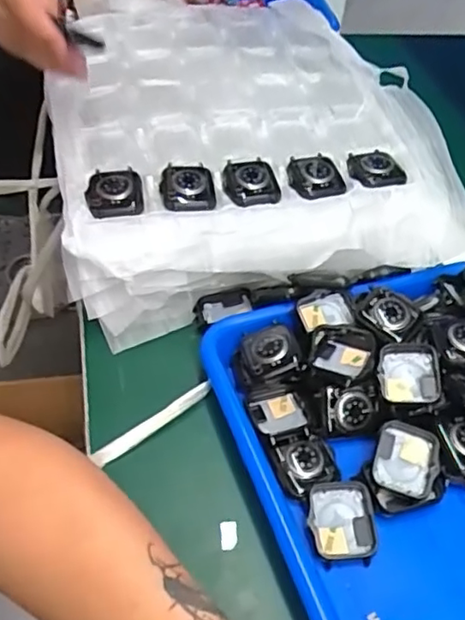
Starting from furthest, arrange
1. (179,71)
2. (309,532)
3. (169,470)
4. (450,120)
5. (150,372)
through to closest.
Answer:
(450,120) > (179,71) > (150,372) > (169,470) > (309,532)

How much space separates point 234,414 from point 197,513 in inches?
2.49

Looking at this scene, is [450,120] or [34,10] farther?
[450,120]

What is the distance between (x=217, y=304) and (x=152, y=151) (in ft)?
0.433

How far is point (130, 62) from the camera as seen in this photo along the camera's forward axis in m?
0.550

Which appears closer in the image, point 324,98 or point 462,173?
point 324,98

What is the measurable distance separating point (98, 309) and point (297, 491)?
0.186m

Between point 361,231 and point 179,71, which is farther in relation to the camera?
point 179,71

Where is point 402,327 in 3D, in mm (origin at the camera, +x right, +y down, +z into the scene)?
(115, 12, 401)

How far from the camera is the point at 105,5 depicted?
615 mm

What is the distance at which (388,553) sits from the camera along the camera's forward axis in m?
0.339

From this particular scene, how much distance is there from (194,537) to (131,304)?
16.5 cm

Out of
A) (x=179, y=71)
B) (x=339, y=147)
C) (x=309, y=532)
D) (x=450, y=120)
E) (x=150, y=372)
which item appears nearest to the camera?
(x=309, y=532)

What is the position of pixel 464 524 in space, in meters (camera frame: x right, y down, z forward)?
(0.139, 0.129, 0.350)

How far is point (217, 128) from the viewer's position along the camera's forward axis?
0.486 metres

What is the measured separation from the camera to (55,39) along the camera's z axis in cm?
43.5

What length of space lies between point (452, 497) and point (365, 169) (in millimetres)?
243

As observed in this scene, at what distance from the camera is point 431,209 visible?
44.8cm

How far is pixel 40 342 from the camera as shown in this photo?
1429mm

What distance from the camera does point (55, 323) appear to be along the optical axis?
1414 millimetres

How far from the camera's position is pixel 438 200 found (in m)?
0.450

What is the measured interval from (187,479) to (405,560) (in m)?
0.137

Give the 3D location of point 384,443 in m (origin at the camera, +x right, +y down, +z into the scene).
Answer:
(0.094, 0.083, 0.364)
